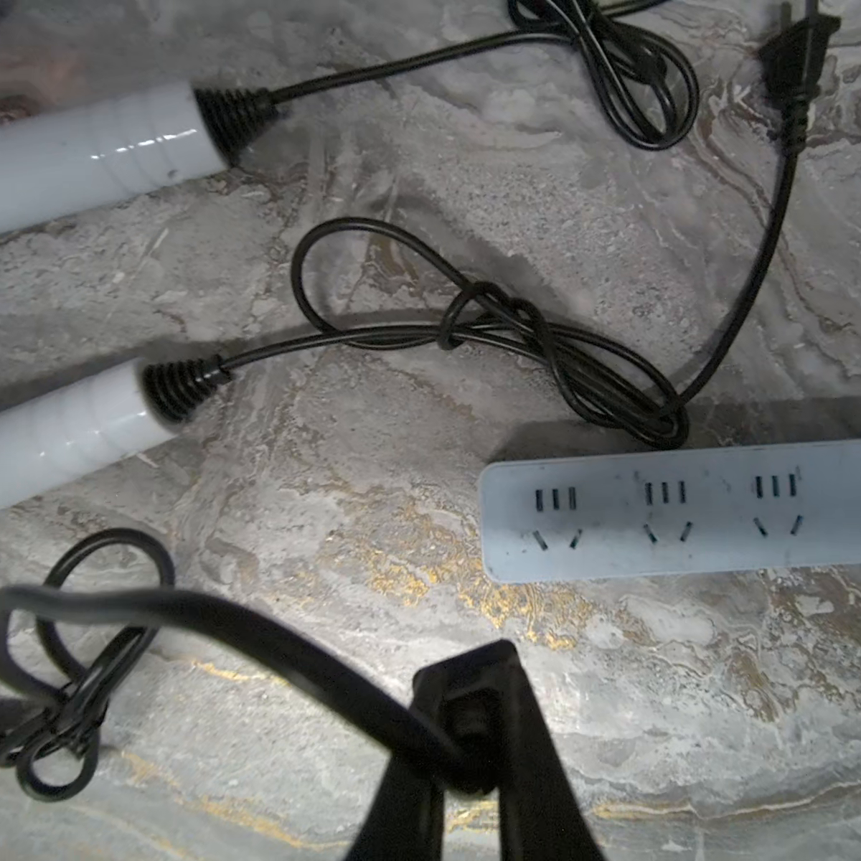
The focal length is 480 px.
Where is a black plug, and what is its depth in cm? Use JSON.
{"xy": [793, 55], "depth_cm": 21.0}
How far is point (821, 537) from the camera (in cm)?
18.5
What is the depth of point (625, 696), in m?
0.209
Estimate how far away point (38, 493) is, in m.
0.198
